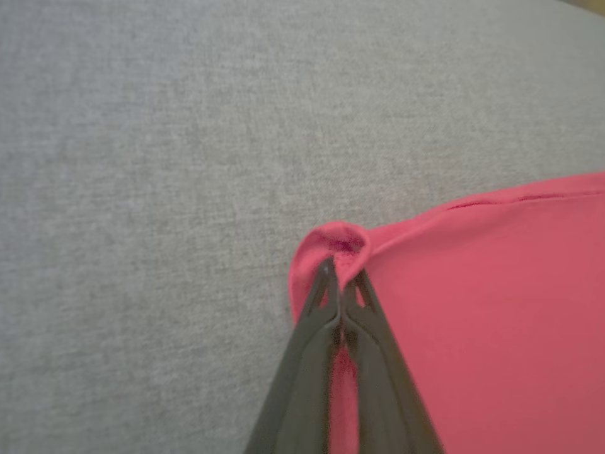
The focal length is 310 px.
<question>Along the viewing direction, how far away is pixel (327, 59)? I need it in m. Digits only.</question>
<answer>0.141</answer>
<question>Report the point-to-point distance between the garment located at (505, 303) and pixel (19, 180). I need it in m. Digits only.</question>
<answer>0.179</answer>
<question>From where this photo was taken, how far away is pixel (518, 257)? I need it in m. Digits only.</question>
<answer>0.128</answer>
